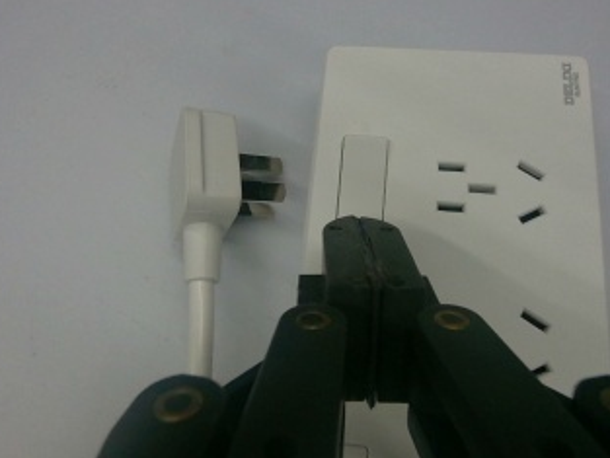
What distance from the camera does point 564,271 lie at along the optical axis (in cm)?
11.3

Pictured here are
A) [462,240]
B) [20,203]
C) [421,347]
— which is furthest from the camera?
[20,203]

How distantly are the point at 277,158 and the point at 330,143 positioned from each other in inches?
1.07

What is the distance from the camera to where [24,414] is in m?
0.143

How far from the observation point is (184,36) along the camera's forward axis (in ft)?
0.576

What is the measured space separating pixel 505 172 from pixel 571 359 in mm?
54

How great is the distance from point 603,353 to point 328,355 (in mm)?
87

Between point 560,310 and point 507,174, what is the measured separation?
41 mm

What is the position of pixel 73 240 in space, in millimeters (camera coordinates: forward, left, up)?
(157, 85, -4)

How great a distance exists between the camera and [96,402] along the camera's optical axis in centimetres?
14.1

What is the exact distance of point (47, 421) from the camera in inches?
5.57

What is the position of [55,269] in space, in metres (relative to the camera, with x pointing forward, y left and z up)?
(0.155, 0.090, -0.015)

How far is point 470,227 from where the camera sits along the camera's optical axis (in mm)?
119

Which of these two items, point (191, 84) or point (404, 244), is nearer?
point (404, 244)

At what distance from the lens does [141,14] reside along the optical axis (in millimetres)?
181

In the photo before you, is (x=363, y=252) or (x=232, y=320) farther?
(x=232, y=320)

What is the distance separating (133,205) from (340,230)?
0.315ft

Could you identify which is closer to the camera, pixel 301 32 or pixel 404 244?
pixel 404 244

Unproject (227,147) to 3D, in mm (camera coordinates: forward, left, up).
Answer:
(126, 23, 24)

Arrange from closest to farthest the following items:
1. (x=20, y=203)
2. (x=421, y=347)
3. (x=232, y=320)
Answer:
1. (x=421, y=347)
2. (x=232, y=320)
3. (x=20, y=203)

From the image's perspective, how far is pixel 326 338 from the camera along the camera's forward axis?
0.068m

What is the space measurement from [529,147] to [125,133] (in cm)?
14.4

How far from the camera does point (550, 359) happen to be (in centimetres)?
10.8
